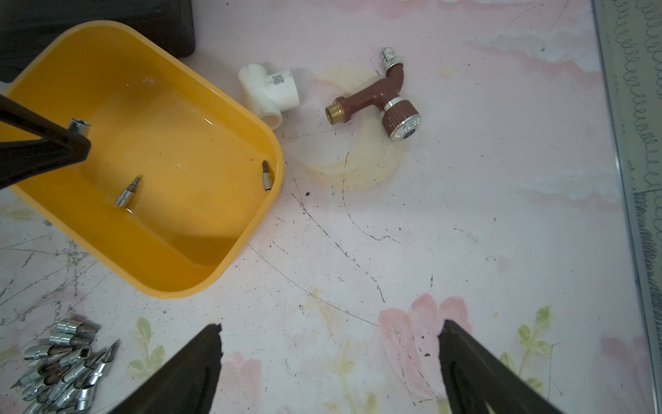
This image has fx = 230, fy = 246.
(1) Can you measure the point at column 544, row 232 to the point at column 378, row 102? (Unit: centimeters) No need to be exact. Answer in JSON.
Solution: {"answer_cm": 24}
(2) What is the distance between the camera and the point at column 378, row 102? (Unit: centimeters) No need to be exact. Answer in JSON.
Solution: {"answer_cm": 27}
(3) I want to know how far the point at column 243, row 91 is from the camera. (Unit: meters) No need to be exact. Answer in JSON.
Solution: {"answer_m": 0.26}
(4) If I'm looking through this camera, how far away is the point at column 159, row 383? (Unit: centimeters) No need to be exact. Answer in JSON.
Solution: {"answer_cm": 7}
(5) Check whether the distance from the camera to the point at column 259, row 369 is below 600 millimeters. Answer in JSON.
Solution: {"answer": true}
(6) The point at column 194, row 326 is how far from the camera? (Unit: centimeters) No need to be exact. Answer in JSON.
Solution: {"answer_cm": 24}
